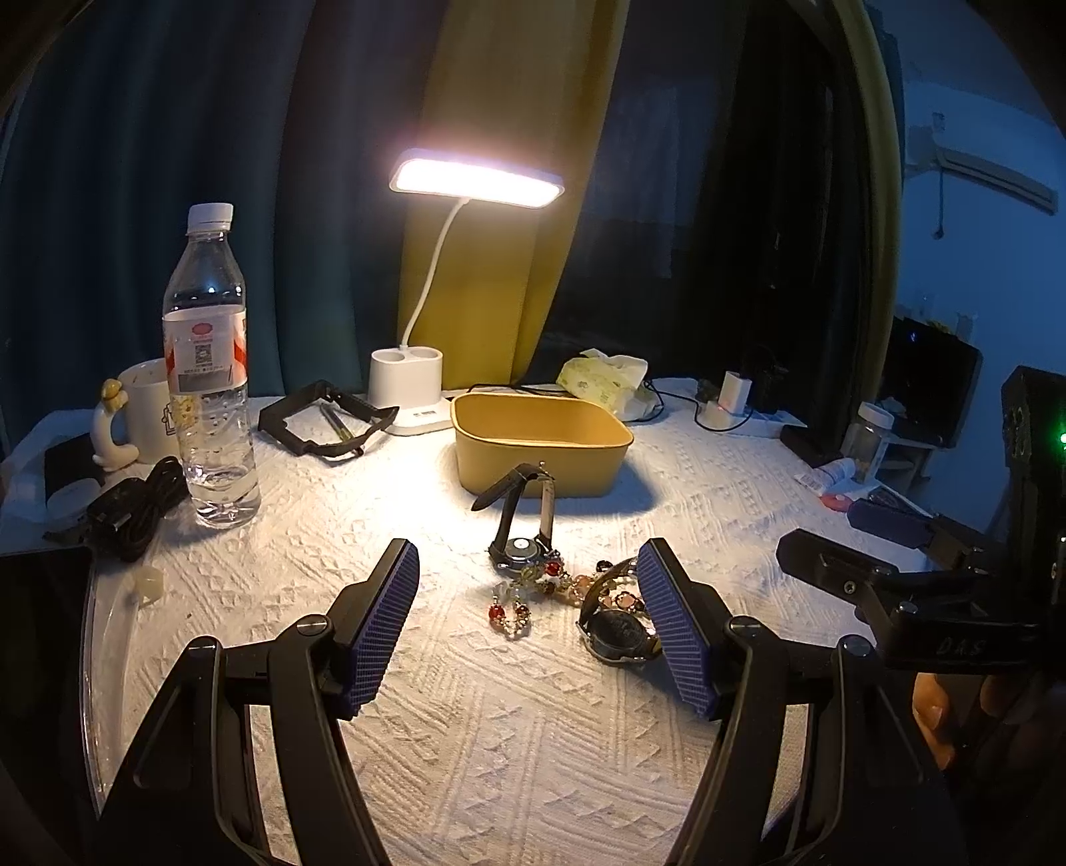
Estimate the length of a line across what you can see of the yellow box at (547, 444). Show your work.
Actual size: about 14.7 cm
Edges: (455, 442), (627, 447)
Size in pixels = sqrt((627 - 455)^2 + (447 - 442)^2) = 172 px
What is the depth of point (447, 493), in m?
0.343
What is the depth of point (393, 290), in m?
0.499
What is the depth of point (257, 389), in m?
0.442
